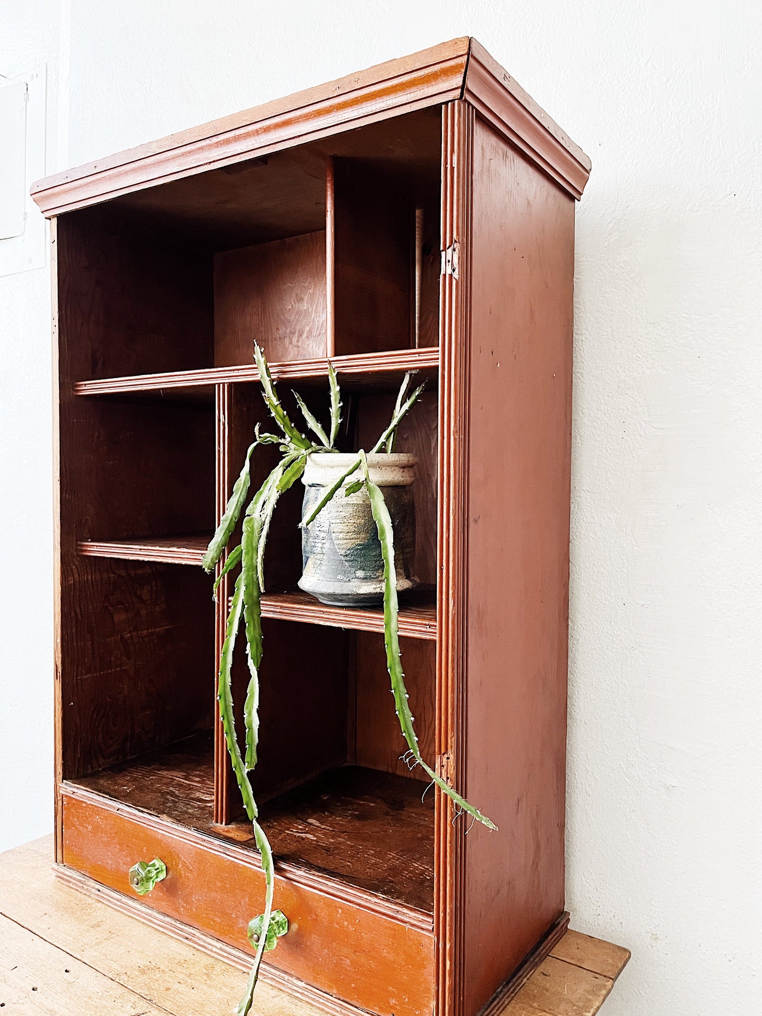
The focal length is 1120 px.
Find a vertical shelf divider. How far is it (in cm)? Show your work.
Position in the image: (222, 598)
Opposite edges: (222, 384), (222, 823)
Span in the image = 823 - 384 = 439 px
Actual span: about 47.9 cm
Depth = focal length * actual span / span in the image = 1120 * 47.9 / 439 = 122.2 cm
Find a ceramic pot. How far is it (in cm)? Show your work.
Position in the image: (356, 529)
Opposite edges: (344, 605), (368, 456)
Span in the image = sqrt((368 - 344)^2 + (605 - 456)^2) = 151 px
Actual span: about 15.2 cm
Depth = focal length * actual span / span in the image = 1120 * 15.2 / 151 = 112.7 cm
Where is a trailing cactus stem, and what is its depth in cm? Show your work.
Position in the image: (393, 640)
Opposite edges: (360, 454), (488, 826)
Span in the image = sqrt((488 - 360)^2 + (826 - 454)^2) = 393 px
Actual span: about 35.4 cm
Depth = focal length * actual span / span in the image = 1120 * 35.4 / 393 = 100.9 cm
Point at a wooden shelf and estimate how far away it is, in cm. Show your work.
Position in the image: (278, 370)
Opposite edges: (74, 388), (437, 361)
Span in the image = sqrt((437 - 74)^2 + (388 - 361)^2) = 364 px
Actual span: about 37.9 cm
Depth = focal length * actual span / span in the image = 1120 * 37.9 / 364 = 116.6 cm
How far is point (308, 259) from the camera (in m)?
1.490
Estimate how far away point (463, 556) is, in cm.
102.5
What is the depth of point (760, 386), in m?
1.178
